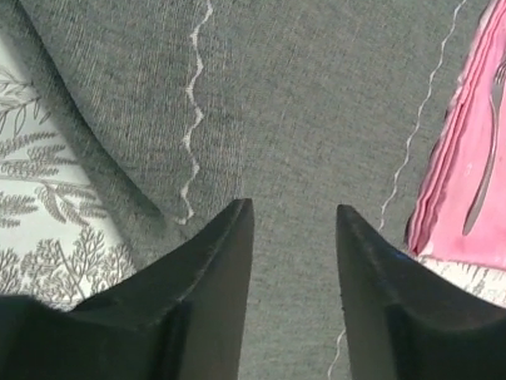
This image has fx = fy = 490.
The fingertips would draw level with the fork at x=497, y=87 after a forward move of 8 inches.
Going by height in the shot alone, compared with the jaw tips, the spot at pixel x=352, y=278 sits lower.
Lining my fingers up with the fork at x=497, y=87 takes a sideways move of 6 inches to the right.
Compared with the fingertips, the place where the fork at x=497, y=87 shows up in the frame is higher.
